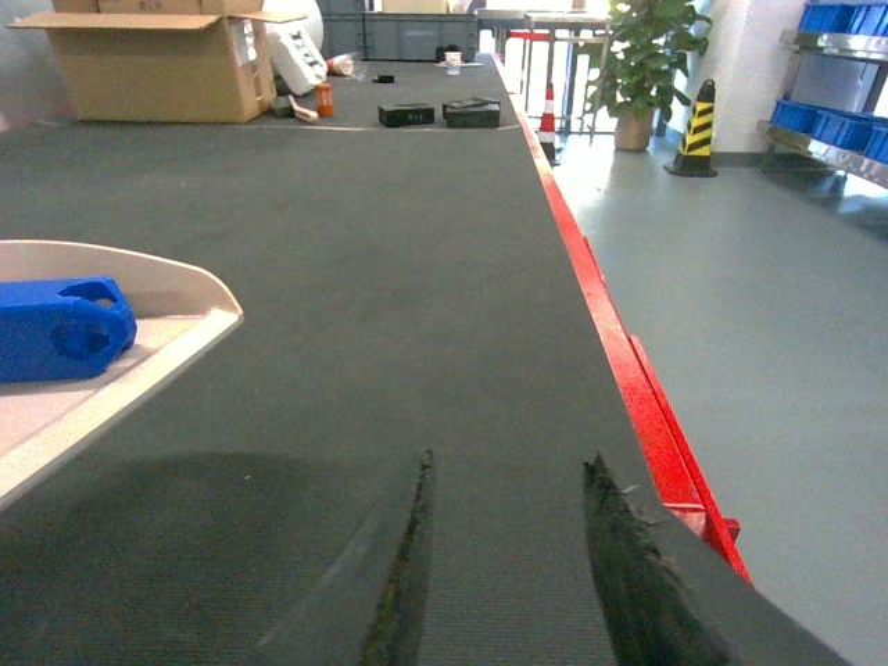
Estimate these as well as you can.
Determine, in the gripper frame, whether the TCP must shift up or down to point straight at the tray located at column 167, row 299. Down.
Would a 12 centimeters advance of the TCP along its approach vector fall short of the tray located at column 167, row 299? Yes.
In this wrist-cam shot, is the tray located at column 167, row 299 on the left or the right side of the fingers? Left.
